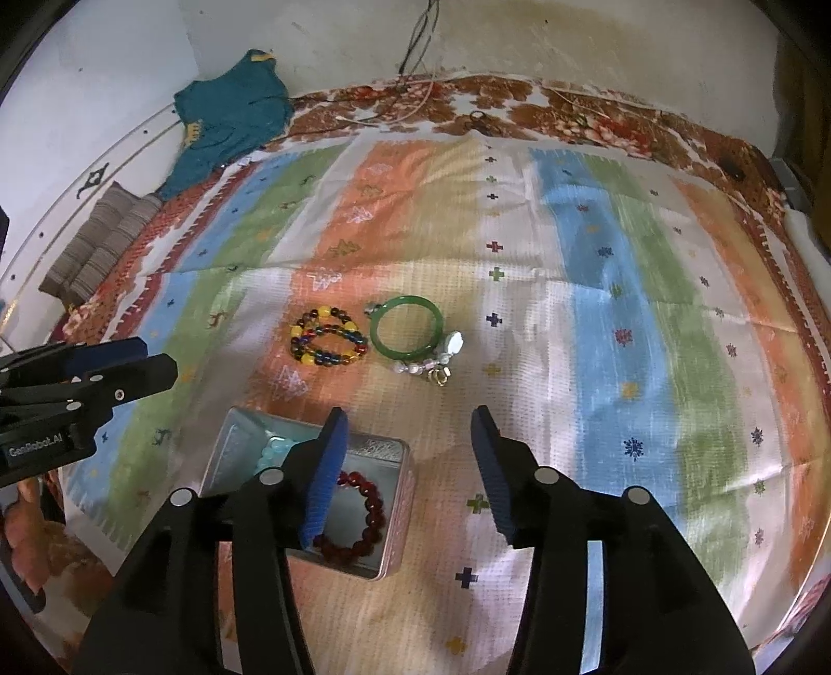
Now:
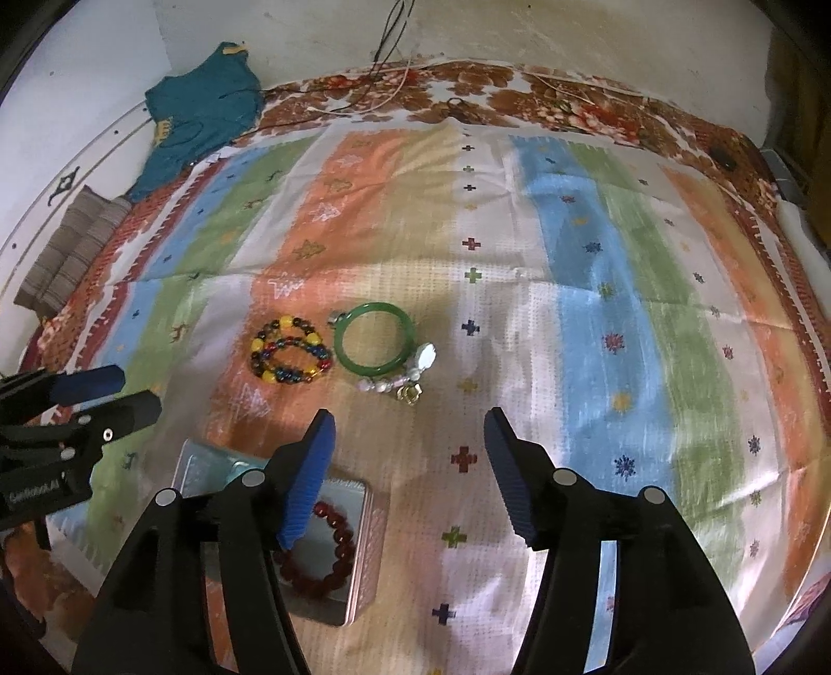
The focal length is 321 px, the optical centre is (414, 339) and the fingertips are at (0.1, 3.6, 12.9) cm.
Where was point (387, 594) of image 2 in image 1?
[412, 560]
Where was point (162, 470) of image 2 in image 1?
[195, 446]
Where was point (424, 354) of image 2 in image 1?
[452, 342]
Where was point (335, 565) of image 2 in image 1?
[364, 532]
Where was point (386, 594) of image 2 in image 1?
[412, 560]
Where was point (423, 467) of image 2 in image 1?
[450, 441]
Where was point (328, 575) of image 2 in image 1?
[357, 542]
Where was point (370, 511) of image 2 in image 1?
[401, 479]
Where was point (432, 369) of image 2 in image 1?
[460, 355]
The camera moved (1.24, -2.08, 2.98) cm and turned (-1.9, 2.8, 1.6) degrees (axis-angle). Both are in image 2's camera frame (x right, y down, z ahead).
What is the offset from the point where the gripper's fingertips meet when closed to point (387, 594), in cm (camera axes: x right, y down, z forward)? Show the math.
In image 1: (412, 560)
Lens distortion: too large to triangulate
Estimated depth ~ 16.8 cm
Right of the camera ~ -1.9 cm
Down from the camera ~ 17.6 cm
From the fingertips = (right, down, depth) - fingertips = (-1.9, 17.6, 16.8) - (0.1, 3.6, 12.9) = (-2.0, 14.0, 3.9) cm
Would the fingertips close on that exact spot? no
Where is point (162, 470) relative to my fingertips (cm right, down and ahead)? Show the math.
In image 1: (195, 446)
Lens distortion: too large to triangulate
Estimated depth ~ 21.3 cm
Right of the camera ~ -23.9 cm
Down from the camera ~ 12.3 cm
From the fingertips = (right, down, depth) - fingertips = (-23.9, 12.3, 21.3) - (0.1, 3.6, 12.9) = (-24.0, 8.7, 8.4) cm
Would the fingertips close on that exact spot? no
